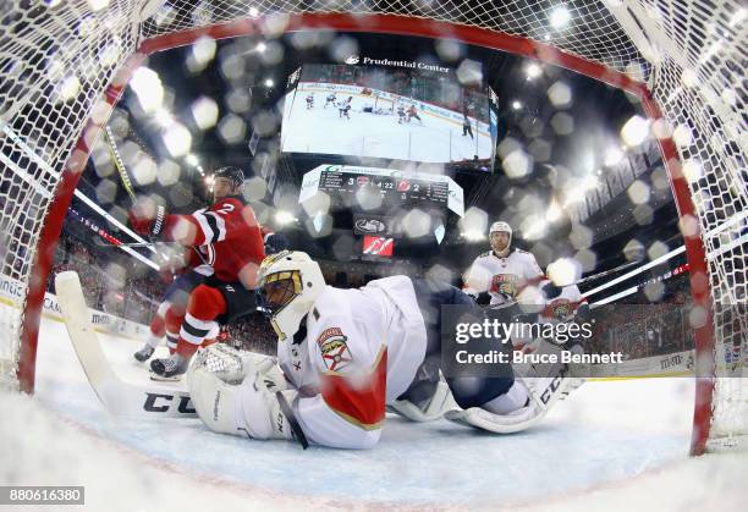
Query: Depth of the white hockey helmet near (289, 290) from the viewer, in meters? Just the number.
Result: 1.804
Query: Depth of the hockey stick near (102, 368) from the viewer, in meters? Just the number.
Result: 1.932
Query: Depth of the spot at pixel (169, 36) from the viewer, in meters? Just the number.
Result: 2.022
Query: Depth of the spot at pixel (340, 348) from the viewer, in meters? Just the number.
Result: 1.703
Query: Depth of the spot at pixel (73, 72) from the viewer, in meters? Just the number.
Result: 1.932
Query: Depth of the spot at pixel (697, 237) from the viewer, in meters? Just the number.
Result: 1.804
